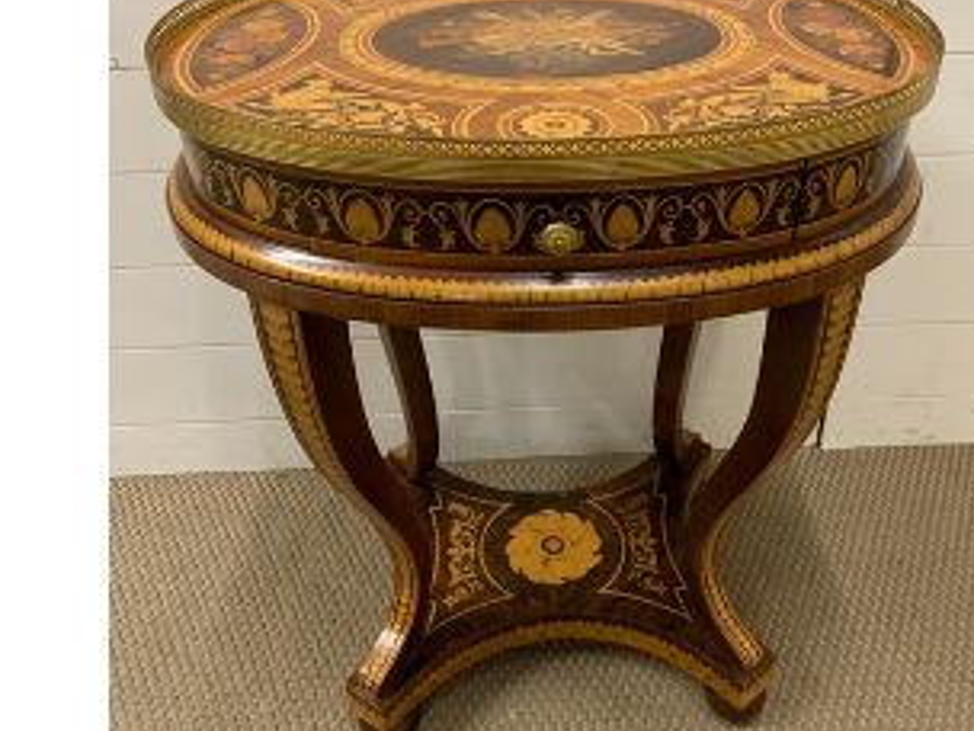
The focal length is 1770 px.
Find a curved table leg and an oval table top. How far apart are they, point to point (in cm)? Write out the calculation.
Curved table leg: at (360, 482), depth ≈ 150.2 cm
Oval table top: at (539, 65), depth ≈ 139.7 cm
Offset across the image ≈ 37.3 cm
Depth offset = 150.2 − 139.7 = 10.5 cm
Total distance = √(offset across the image² + depth offset²) = √(37.3² + 10.5²) = 38.7 cm
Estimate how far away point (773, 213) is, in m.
1.294
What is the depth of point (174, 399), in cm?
200.1
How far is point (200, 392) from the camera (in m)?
1.999
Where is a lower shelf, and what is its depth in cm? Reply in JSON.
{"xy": [562, 588], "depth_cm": 172.9}
